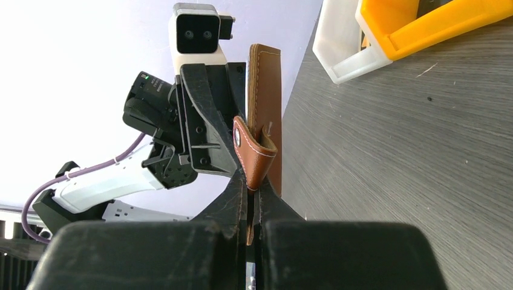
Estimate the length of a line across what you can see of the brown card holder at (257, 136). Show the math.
Actual span ≈ 6.4 cm
Opposite edges: (257, 44), (257, 187)
Apparent span = 187 − 44 = 143 px
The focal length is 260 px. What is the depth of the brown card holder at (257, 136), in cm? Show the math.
Depth = focal length × actual span / apparent span = 260 × 6.4 / 143 = 11.6 cm
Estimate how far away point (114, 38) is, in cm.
65.7
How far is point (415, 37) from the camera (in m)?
0.253
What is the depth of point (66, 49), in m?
0.651
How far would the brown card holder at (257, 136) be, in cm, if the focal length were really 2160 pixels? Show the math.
Depth = focal length × actual span / apparent span = 2160 × 6.4 / 143 = 96.7 cm
